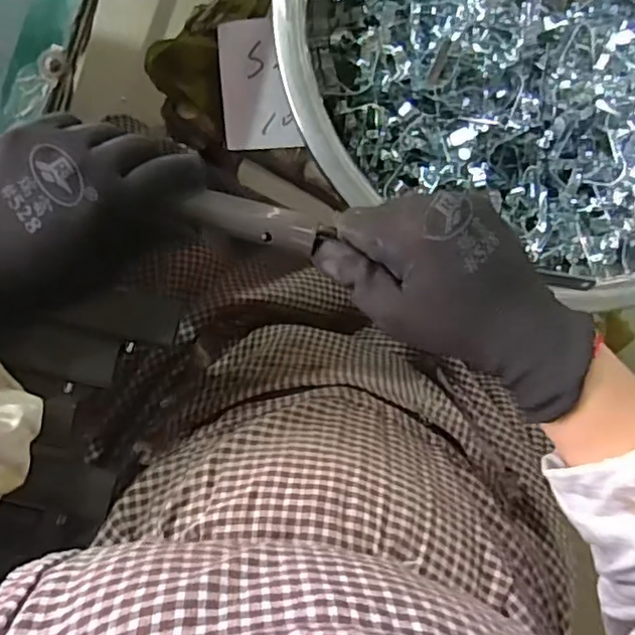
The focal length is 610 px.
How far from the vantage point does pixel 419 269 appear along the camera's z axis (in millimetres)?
293

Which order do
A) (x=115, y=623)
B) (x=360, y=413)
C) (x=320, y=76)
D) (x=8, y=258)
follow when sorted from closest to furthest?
(x=115, y=623) → (x=8, y=258) → (x=360, y=413) → (x=320, y=76)

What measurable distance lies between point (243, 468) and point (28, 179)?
0.19 metres

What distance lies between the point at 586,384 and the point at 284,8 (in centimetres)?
29.0

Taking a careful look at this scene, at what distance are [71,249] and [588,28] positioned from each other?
0.39 metres

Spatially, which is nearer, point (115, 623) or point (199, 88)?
point (115, 623)

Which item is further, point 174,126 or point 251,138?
point 174,126

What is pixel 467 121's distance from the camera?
0.44 m

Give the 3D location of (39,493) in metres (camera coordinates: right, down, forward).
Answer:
(-0.163, 0.103, 0.354)

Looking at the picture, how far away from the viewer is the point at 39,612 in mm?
206

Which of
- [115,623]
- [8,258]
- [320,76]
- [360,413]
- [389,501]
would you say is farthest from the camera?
[320,76]

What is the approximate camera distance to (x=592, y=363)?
297mm

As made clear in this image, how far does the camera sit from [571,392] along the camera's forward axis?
29.4cm

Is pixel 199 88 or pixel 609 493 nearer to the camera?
pixel 609 493

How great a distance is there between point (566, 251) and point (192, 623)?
14.48 inches

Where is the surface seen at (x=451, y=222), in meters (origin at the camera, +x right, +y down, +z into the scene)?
(0.063, -0.045, 0.291)

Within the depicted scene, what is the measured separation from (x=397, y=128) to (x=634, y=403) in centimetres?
24.8

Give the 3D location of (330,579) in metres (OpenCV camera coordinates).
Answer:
(0.004, 0.095, 0.222)

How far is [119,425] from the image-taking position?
0.47m

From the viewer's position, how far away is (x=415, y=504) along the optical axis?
341mm

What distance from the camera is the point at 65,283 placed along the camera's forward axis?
315 millimetres

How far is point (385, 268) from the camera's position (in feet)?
1.02

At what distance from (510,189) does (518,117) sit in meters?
0.05
